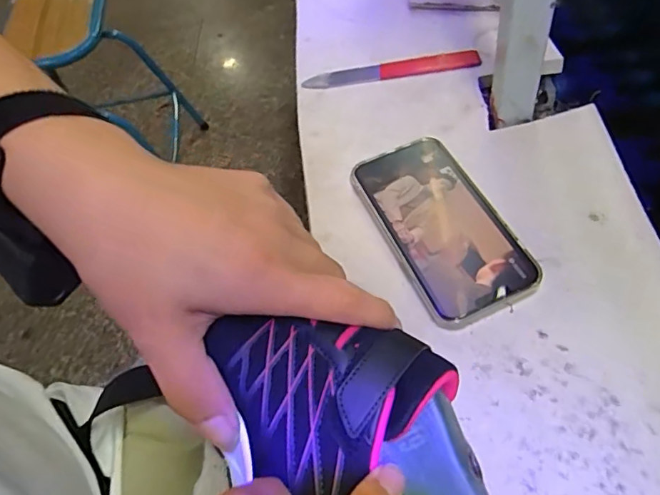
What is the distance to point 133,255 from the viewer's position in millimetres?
233

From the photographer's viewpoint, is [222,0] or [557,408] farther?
[222,0]

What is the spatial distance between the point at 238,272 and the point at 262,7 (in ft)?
6.77

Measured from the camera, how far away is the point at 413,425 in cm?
22.9

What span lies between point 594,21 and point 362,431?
24.09 inches

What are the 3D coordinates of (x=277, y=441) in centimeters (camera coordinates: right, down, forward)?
(-2.3, 8.6, 22.9)

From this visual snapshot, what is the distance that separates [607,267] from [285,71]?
165.8 cm

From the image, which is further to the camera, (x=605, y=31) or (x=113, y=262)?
(x=605, y=31)

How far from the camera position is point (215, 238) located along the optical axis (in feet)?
0.79

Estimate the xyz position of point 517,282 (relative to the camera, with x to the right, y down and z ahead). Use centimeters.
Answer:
(12.6, 2.3, 32.8)

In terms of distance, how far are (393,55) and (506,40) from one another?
0.489 ft

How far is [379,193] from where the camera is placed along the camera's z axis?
390 mm

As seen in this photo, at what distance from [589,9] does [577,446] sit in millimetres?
565

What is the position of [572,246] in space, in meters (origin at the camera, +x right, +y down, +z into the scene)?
(0.176, -0.001, 0.350)

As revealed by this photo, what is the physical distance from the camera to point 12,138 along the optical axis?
243mm

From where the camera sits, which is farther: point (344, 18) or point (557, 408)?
point (344, 18)

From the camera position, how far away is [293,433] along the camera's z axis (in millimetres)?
229

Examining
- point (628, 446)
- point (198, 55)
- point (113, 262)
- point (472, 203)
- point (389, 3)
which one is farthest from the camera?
point (198, 55)

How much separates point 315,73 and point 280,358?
35.0 cm

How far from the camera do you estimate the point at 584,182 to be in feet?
1.23

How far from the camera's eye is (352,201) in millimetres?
406

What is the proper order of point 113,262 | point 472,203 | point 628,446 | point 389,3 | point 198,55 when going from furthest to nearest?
point 198,55 > point 389,3 > point 472,203 > point 628,446 > point 113,262

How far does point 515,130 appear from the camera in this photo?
1.370 ft
